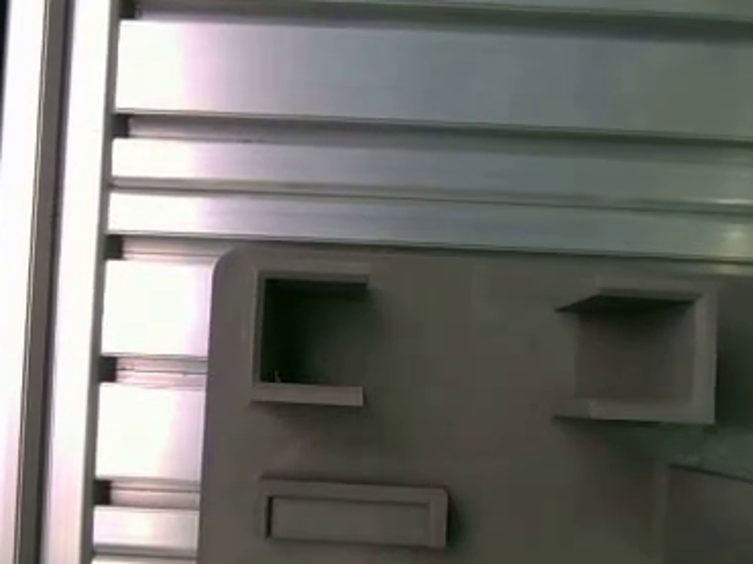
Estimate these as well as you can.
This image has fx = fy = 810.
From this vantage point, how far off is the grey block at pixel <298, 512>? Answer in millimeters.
243 millimeters
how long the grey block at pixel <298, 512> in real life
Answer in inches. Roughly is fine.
2 inches
